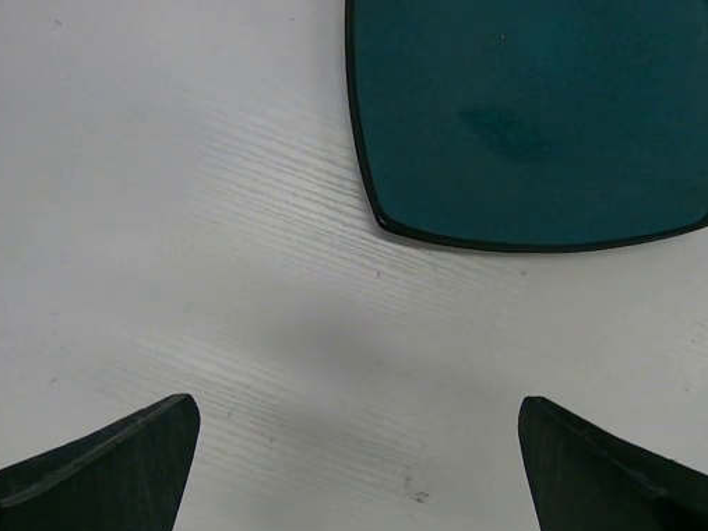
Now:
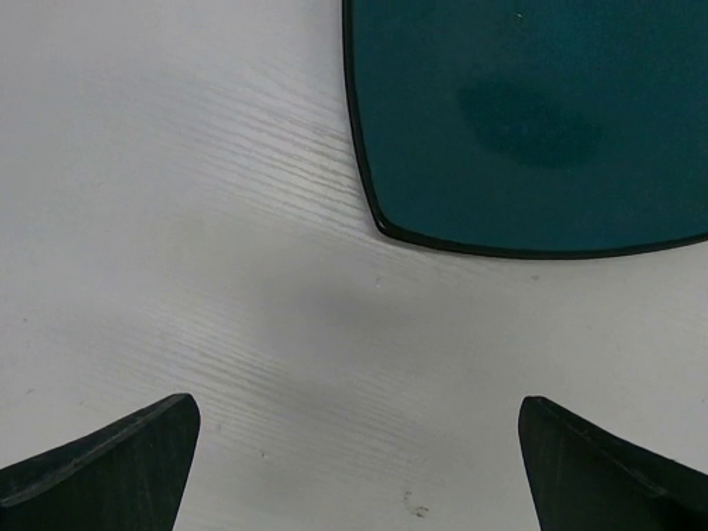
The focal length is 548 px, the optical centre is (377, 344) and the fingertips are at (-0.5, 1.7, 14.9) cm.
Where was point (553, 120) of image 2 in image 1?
[535, 129]
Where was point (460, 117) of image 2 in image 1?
[452, 125]
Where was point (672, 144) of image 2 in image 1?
[644, 147]
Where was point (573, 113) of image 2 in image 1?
[553, 122]
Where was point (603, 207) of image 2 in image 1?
[584, 204]
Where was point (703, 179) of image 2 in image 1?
[673, 178]
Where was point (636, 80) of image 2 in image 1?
[609, 91]
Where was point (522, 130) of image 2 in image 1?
[508, 138]
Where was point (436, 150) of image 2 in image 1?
[430, 153]
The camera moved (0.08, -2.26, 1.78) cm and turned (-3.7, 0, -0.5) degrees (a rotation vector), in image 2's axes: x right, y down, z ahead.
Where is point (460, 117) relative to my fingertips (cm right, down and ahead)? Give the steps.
In image 1: (452, 125)
Lens distortion: small
Corrected for the turn = (452, 125) rotated by (3.7, 0, 0.5) degrees = (456, 84)
Parallax in y = 84 − 117 = -33 px
Pixels from centre = 84 − 344 = -260 px
Depth = (focal length × move down − pixels from centre × move ahead) / parallax = (548 × (-2.26) − (-260) × 1.78) / (-33) = (-1238.48 − (-462.8)) / (-33) = -775.68 / (-33) = 23.5 cm
Right of the camera = (x − centre x) × depth / focal length = (460 − 377) × 23.5 / 548 = 3.6 cm
Down from the camera = (y − centre y) × depth / focal length = (117 − 344) × 23.5 / 548 = -9.7 cm
From the fingertips = (right, down, depth) − fingertips = (3.6, -9.7, 23.5) − (-0.5, 1.7, 14.9) = (4.1, -11.4, 8.6) cm
Would the fingertips close on that exact spot? no
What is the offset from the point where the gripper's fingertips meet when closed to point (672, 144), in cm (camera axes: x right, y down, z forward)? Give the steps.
In image 1: (644, 147)
Lens distortion: small
Corrected for the turn = (644, 147) rotated by (3.7, 0, 0.5) degrees = (653, 108)
Parallax in y = 108 − 144 = -36 px
Pixels from centre = 108 − 344 = -236 px
Depth = (focal length × move down − pixels from centre × move ahead) / parallax = (548 × (-2.26) − (-236) × 1.78) / (-36) = (-1238.48 − (-420.08)) / (-36) = -818.4 / (-36) = 22.7 cm
Right of the camera = (x − centre x) × depth / focal length = (672 − 377) × 22.7 / 548 = 12.2 cm
Down from the camera = (y − centre y) × depth / focal length = (144 − 344) × 22.7 / 548 = -8.3 cm
From the fingertips = (right, down, depth) − fingertips = (12.2, -8.3, 22.7) − (-0.5, 1.7, 14.9) = (12.7, -10.0, 7.8) cm
Would the fingertips close on that exact spot? no
